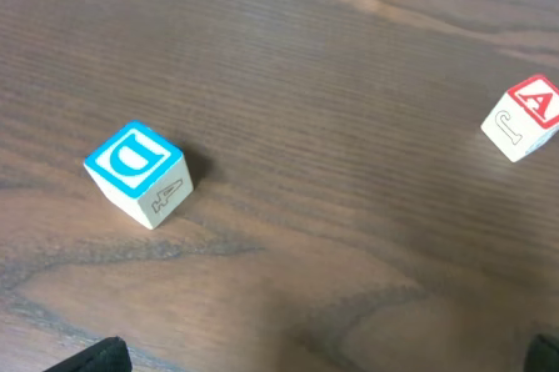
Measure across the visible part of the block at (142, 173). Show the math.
Actual span ≈ 3.9 cm
Edges: (109, 140), (176, 207)
Apparent span = √((176 - 109)² + (207 - 140)²) = 95 px
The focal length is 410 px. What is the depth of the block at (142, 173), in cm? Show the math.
Depth = focal length · actual span / apparent span = 410 · 3.9 / 95 = 16.8 cm
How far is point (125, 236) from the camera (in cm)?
18.3
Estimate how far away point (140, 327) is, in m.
0.167
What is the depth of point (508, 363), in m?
0.179
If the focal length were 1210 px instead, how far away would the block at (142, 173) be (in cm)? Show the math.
Depth = focal length · actual span / apparent span = 1210 · 3.9 / 95 = 49.7 cm
